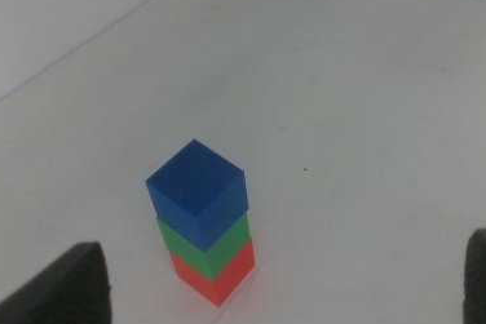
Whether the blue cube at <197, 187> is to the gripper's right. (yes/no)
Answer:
no
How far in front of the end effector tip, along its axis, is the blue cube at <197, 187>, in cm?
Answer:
26.1 centimetres
